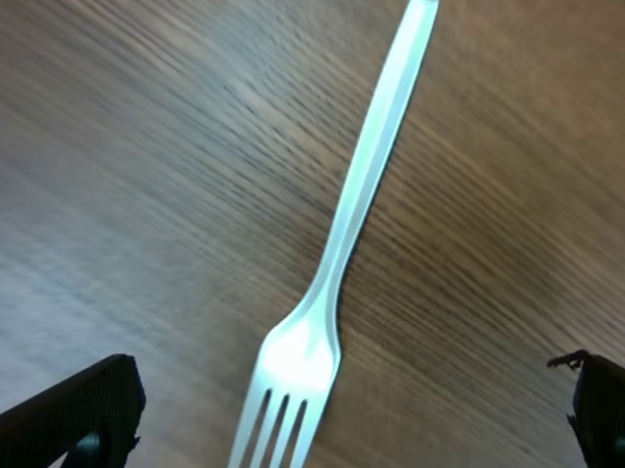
From the tips of the fingers, how far is it to the white fork @ <298, 360>? In centimetres, please. Return JSON.
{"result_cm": 6.8}
